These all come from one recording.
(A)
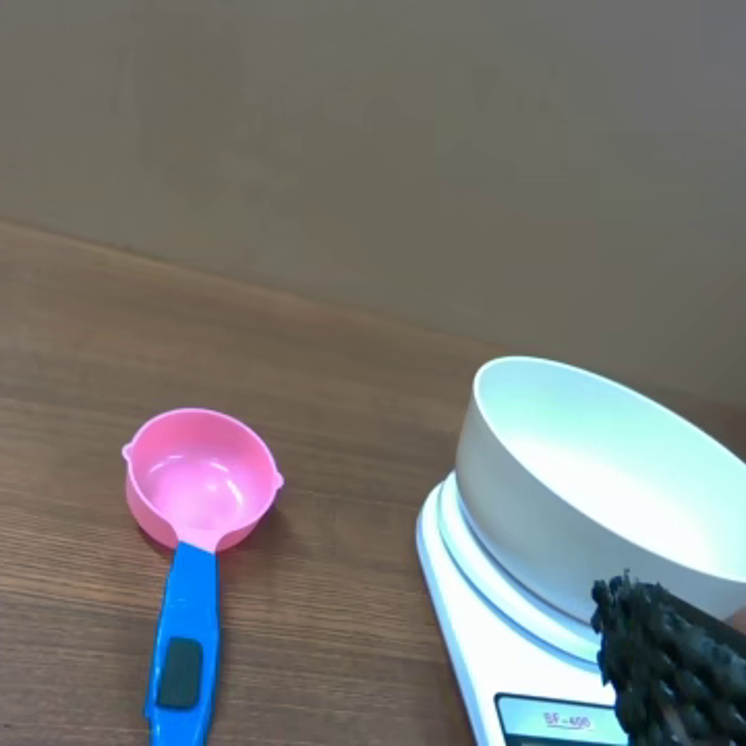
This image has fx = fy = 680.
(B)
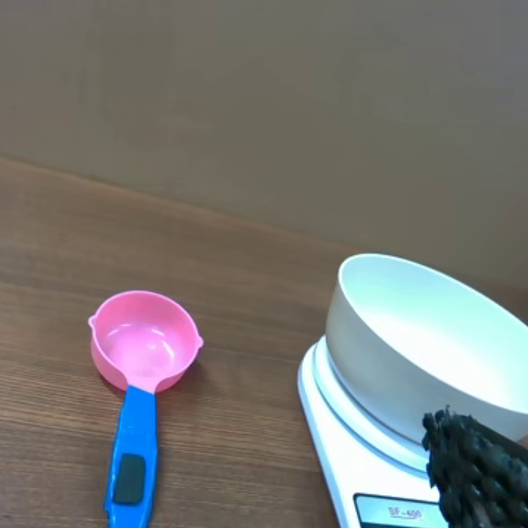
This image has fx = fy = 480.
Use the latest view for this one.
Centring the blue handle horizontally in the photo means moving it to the right.
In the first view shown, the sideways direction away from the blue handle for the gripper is right.
